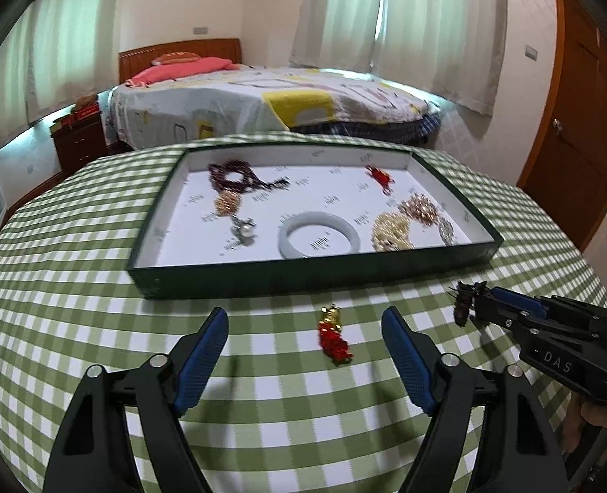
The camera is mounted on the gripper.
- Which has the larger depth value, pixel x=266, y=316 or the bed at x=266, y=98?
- The bed at x=266, y=98, by depth.
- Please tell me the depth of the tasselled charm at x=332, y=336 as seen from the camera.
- Roughly 14.3 centimeters from the viewpoint.
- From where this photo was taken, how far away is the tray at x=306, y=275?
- It's 16.2 centimeters away.
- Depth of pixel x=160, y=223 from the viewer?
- 19.4 centimeters or so.
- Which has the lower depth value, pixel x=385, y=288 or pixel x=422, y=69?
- Pixel x=385, y=288 is nearer the lens.
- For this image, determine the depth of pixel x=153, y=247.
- 17.6 centimeters or so.
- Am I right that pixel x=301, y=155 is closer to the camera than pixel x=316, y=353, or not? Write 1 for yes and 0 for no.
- 0
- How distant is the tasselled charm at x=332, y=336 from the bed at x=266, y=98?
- Close to 47.5 centimeters.
